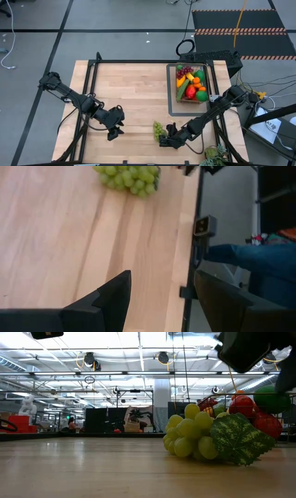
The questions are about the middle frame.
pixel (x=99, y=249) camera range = 277 mm
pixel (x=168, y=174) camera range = 373 mm
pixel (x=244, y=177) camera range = 1992 mm
